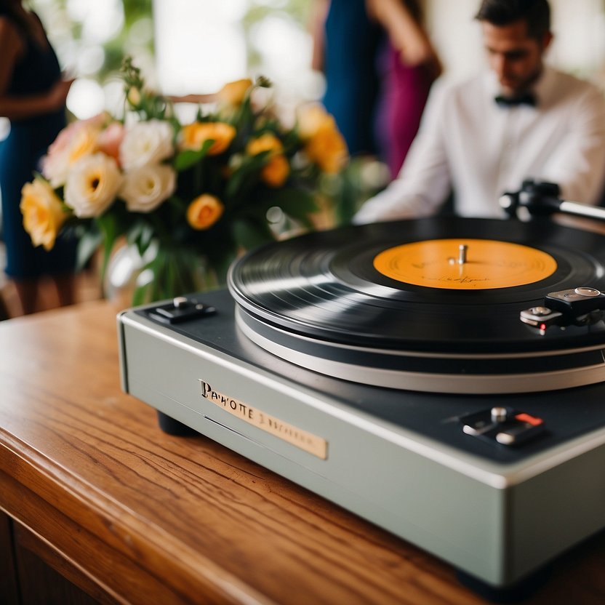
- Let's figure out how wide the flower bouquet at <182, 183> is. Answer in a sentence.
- The estimated width of the flower bouquet at <182, 183> is 29.5 centimeters.
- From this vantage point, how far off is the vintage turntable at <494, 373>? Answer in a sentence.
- The distance between the lens and the vintage turntable at <494, 373> is 71.5 centimeters.
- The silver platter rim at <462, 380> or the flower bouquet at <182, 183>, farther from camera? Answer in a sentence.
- Of the pair the silver platter rim at <462, 380> and the flower bouquet at <182, 183>, the one farther out is the flower bouquet.
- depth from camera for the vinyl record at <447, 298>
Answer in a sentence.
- Measured from the camera, the vinyl record at <447, 298> is 78.8 centimeters away.
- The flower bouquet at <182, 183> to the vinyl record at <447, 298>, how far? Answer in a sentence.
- The real-world distance between the flower bouquet at <182, 183> and the vinyl record at <447, 298> is approximately 38.6 centimeters.
